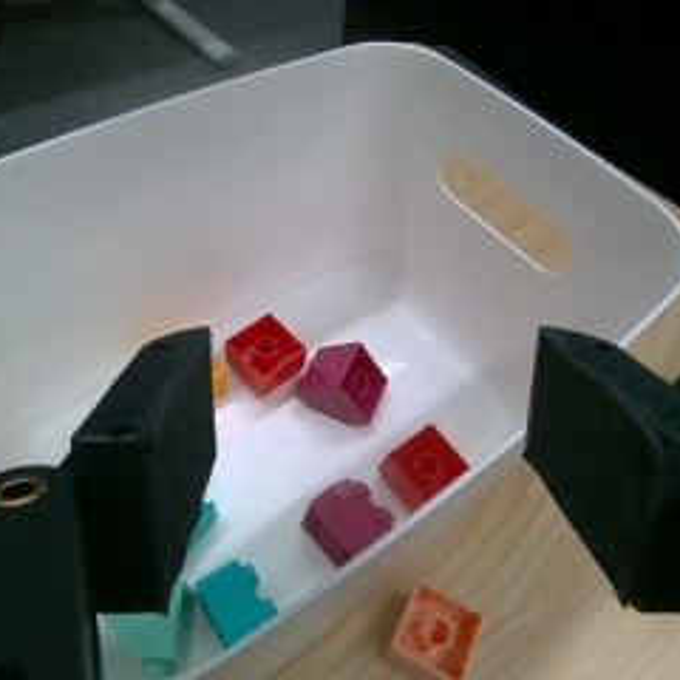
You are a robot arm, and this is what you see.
A pointer held at the magenta brick at (344, 383) should indicate the small turquoise brick at (239, 610). Which way in the image does it aim horizontally, left or right?
Answer: left
Putting the small turquoise brick at (239, 610) and the magenta brick at (344, 383) in a lunchbox without changing their sideways order in the image, on which side does the magenta brick at (344, 383) end up: right or left?
Answer: right
Measuring in pixels up from the bottom edge of the photo, is the small turquoise brick at (239, 610) at a greater height than the magenta brick at (344, 383)?
Answer: no
